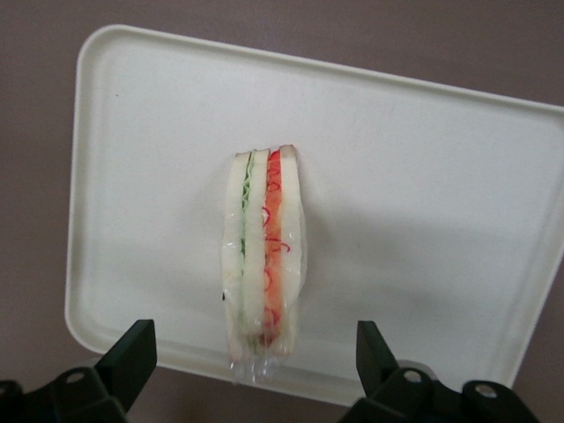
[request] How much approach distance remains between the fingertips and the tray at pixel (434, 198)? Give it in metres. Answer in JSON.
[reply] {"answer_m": 0.103}
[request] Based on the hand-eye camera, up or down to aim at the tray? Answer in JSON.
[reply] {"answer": "up"}
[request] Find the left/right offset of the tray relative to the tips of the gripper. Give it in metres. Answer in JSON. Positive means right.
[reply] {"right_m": 0.126}
